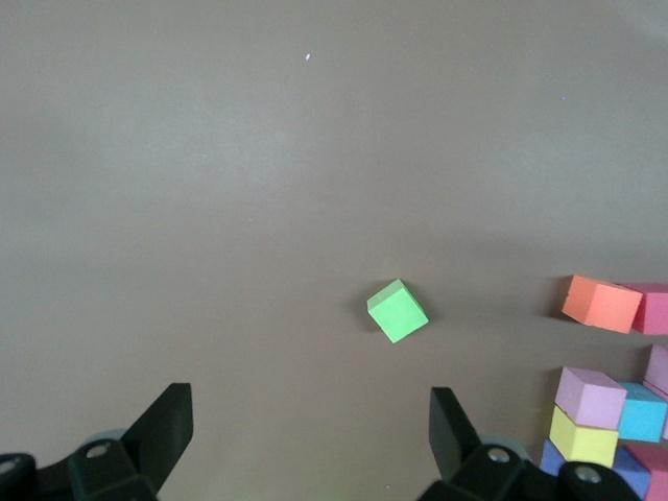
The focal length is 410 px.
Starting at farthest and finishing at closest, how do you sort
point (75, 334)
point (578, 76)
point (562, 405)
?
1. point (75, 334)
2. point (562, 405)
3. point (578, 76)

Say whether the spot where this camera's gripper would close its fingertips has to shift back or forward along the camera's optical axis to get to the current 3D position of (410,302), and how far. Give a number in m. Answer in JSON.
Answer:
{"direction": "forward", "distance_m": 0.392}

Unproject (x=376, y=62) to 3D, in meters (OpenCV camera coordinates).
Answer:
(0.055, -0.271, 0.565)

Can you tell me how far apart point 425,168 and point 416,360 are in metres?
0.295

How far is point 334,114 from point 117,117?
1.062ft

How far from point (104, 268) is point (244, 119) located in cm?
32.5

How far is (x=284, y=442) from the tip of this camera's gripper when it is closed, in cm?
56.9

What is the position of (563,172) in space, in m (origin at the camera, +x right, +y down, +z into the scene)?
(0.323, -0.118, 0.575)

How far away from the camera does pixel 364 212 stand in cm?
60.0

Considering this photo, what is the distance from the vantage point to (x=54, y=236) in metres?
0.634

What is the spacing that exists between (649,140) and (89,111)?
2.657ft

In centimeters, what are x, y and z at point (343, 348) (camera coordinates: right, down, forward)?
(1.0, 14.6, 63.7)

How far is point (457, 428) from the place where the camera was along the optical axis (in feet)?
0.393

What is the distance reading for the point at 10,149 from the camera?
0.615m

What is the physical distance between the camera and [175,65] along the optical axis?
1.905 ft

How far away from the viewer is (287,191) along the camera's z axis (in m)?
0.602

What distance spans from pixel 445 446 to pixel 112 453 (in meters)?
0.098

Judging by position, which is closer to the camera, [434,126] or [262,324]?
[434,126]

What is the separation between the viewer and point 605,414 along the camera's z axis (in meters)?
0.571

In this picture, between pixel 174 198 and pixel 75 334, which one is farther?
pixel 75 334

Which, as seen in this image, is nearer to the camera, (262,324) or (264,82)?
(264,82)

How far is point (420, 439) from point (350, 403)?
130 mm

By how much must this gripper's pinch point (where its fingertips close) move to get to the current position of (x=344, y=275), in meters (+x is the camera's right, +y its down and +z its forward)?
(0.022, -0.032, 0.453)

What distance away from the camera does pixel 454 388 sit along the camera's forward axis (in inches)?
25.10

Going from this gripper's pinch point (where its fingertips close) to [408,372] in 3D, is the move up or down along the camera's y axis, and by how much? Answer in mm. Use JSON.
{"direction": "down", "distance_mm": 122}

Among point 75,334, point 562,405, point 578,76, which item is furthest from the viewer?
point 75,334

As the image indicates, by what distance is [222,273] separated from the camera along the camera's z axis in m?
0.629
